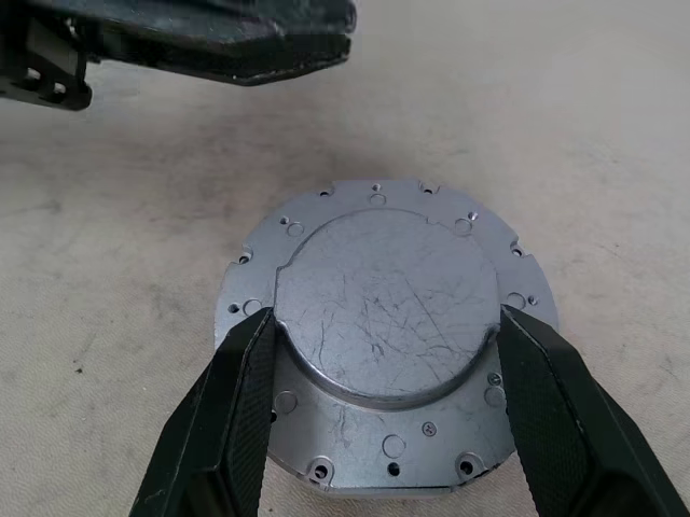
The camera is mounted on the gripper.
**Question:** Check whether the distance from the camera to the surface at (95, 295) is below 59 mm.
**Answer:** no

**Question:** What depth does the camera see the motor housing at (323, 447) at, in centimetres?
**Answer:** 9.0 cm

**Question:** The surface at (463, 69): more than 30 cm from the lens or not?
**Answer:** no

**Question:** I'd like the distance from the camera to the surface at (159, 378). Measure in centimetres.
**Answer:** 12.0 cm

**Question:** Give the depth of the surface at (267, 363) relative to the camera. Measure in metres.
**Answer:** 0.094 m

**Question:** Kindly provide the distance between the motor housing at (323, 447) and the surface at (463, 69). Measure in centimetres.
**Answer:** 20.2 cm

